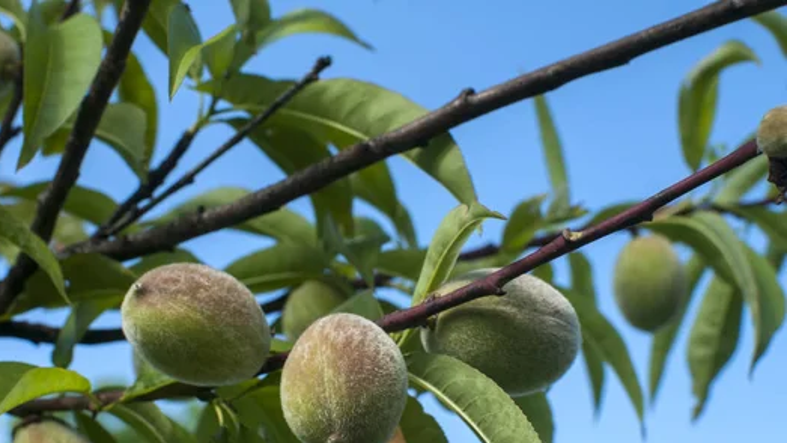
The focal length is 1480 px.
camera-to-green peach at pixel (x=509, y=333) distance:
15.7 in
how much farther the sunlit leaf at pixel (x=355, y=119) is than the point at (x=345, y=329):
3.8 in
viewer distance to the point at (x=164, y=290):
15.7 in
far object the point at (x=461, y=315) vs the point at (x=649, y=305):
the point at (x=649, y=305)
